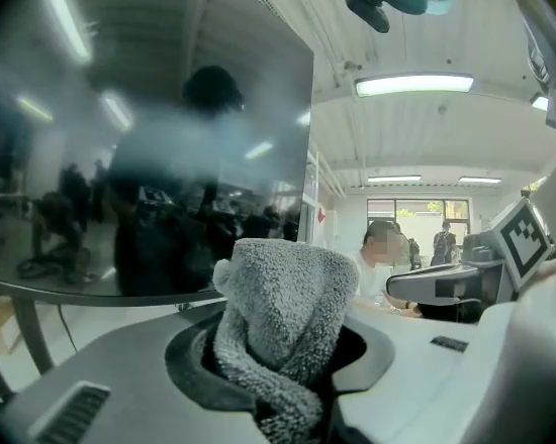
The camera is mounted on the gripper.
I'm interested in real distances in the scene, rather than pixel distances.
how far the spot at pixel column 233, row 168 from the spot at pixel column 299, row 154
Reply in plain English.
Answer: Straight line: 6.7 inches.
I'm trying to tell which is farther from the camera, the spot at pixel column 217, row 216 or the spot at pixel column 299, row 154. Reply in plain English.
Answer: The spot at pixel column 299, row 154 is deeper.
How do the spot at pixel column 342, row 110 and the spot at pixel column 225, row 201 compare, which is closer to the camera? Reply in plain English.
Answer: The closer one is the spot at pixel column 225, row 201.
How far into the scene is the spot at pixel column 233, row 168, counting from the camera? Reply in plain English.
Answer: I'd say 8.3 inches.
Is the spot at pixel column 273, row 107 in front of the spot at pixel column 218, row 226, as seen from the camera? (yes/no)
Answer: no
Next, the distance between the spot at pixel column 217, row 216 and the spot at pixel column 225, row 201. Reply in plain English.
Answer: They're about 1.0 inches apart.
